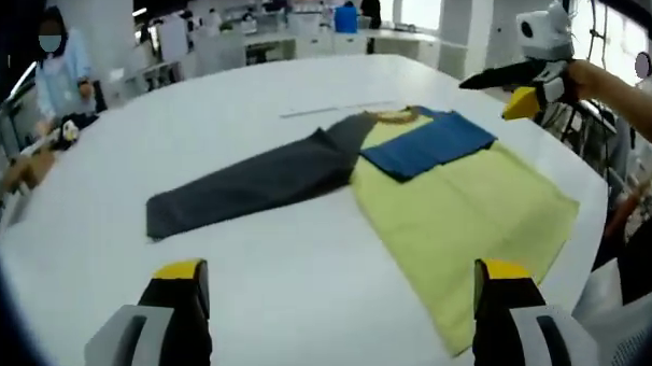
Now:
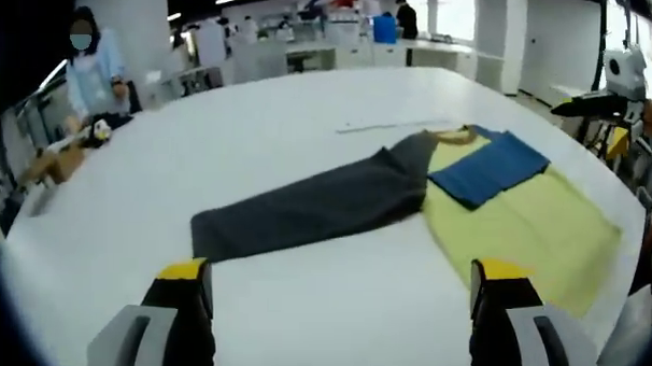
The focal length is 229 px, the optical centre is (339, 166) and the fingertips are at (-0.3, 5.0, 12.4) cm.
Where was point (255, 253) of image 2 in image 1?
[199, 226]
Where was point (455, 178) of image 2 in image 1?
[389, 153]
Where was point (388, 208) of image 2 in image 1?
[314, 181]
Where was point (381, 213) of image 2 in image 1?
[308, 186]
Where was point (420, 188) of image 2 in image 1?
[349, 163]
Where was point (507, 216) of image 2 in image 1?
[442, 189]
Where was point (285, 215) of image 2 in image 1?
[226, 192]
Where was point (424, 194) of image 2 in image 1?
[352, 168]
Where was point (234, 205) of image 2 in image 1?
[183, 186]
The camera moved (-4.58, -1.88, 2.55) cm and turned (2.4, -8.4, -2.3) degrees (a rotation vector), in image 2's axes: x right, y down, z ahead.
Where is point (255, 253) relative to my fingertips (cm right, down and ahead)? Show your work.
In image 1: (199, 226)
Lens distortion: noticeable, but triangulation still works here
Without the rotation = (199, 226) rotated by (-2.4, 8.4, 2.3) degrees = (238, 227)
Parallax in y = 227 − 253 = -26 px
Pixels from centre = 227 − 166 = 61 px
Depth = (focal length × move down − pixels from centre × move ahead) ÷ parallax = (229 × (-1.88) − 61 × 2.55) ÷ (-26) = (-430.52 − 155.55) ÷ (-26) = -586.07 ÷ (-26) = 22.5 cm
Right of the camera ≈ -9.2 cm
Down from the camera ≈ 9.6 cm
Offset = (right, down, depth) − fingertips = (-9.2, 9.6, 22.5) − (-0.3, 5.0, 12.4) = (-8.9, 4.6, 10.1) cm
Is that point where the fingertips would close? no
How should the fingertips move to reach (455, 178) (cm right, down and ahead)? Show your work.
In image 1: (389, 153)
Lens distortion: too large to triangulate
Depth ≈ 31.5 cm
Right of the camera ≈ 17.5 cm
Down from the camera ≈ 1.8 cm
Offset = (right, down, depth) − fingertips = (17.5, 1.8, 31.5) − (-0.3, 5.0, 12.4) = (17.8, -3.2, 19.1) cm
Is that point where the fingertips would close? no
